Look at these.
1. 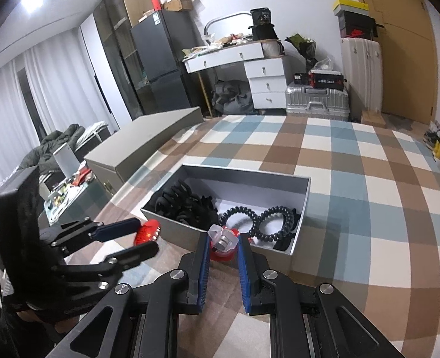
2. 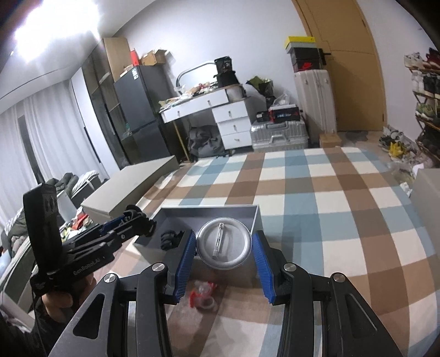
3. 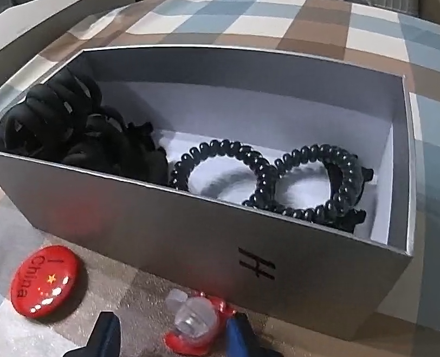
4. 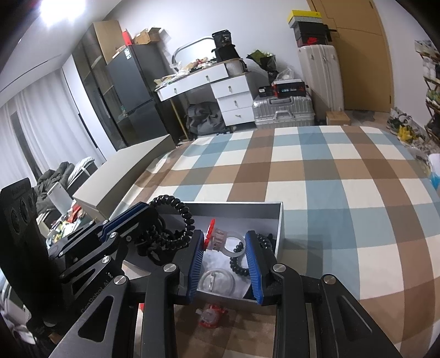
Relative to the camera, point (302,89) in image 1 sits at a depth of 1.097 m.
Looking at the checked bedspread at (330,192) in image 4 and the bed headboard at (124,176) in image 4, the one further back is the bed headboard.
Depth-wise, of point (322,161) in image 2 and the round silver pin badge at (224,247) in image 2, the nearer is the round silver pin badge at (224,247) in image 2.
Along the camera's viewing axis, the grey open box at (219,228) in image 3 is 0.095 m out.
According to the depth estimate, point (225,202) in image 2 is 0.372 m from the camera.
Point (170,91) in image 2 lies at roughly 1.963 m from the camera.
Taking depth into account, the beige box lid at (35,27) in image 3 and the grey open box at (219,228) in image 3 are 0.430 m apart.
